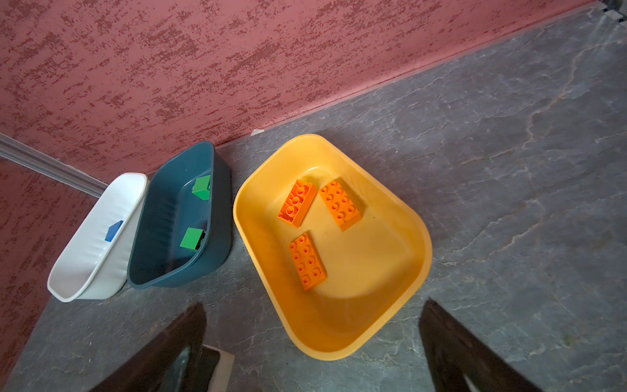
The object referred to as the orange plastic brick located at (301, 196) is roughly 2.5in long.
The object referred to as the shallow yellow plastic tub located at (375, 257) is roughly 9.6in long.
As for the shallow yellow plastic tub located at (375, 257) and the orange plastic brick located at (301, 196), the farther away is the orange plastic brick.
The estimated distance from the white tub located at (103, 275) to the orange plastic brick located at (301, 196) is 15.3in.
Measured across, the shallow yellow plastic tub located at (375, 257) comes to 6.4in.
